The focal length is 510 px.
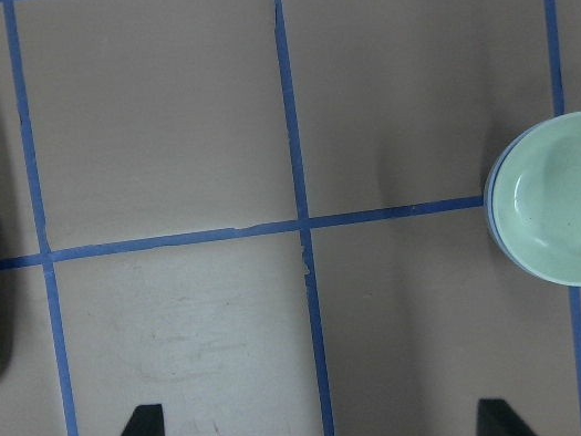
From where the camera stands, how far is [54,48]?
0.458m

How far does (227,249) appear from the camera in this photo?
0.468m

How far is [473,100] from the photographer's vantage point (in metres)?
0.465

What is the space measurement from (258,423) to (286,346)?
0.253ft

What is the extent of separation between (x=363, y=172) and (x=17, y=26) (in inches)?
13.33

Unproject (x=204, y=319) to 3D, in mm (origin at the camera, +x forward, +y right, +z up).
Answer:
(471, -80, -94)

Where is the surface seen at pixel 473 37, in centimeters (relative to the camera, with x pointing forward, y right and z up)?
(46.2, 16.3, 16.1)

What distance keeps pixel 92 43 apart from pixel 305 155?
216 millimetres

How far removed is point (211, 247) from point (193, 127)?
4.32 inches

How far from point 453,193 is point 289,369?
22.1 cm

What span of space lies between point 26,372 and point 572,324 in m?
0.511

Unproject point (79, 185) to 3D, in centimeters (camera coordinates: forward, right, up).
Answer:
(46.4, -19.3, 3.0)

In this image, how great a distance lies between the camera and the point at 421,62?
1.517 feet

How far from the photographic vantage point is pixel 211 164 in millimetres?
464

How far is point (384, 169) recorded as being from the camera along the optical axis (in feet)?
1.531

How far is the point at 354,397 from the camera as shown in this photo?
0.476 metres

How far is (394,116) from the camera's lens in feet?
1.524

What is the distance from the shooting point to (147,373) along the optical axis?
472 millimetres
